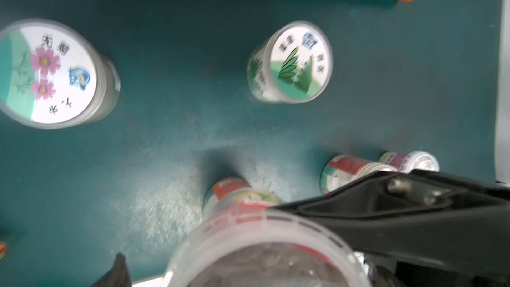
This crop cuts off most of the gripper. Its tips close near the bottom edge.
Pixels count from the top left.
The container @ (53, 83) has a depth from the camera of twenty centimetres.
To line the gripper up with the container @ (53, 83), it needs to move seventeen centimetres to the left.
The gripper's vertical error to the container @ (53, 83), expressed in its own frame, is four centimetres up.
